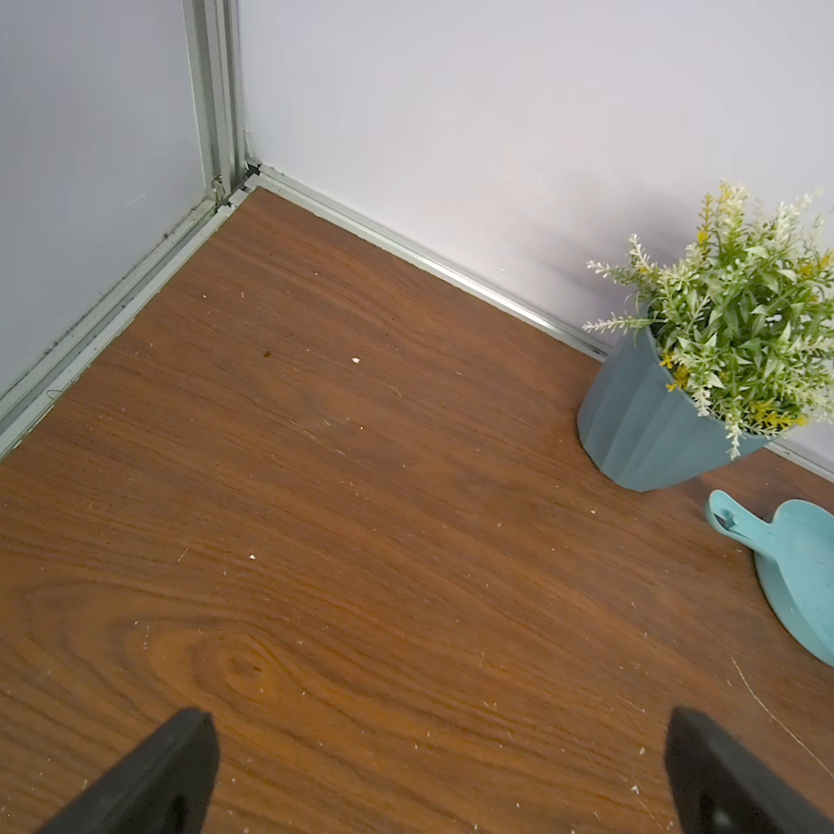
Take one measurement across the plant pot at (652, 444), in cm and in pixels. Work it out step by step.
Real size ≈ 11.2 cm
Opposite edges: (601, 369), (687, 479)
Size in the image = √((687 − 601)² + (479 − 369)²) = 140 px
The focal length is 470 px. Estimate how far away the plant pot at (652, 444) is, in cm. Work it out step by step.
Distance from the camera = focal length × real size ÷ size in the image = 470 × 11.2 ÷ 140 = 37.6 cm
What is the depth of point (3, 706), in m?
0.24
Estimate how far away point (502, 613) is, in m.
0.34
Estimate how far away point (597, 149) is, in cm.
39.2
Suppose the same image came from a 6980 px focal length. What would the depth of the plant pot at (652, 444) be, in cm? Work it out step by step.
Distance from the camera = focal length × real size ÷ size in the image = 6980 × 11.2 ÷ 140 = 558.4 cm
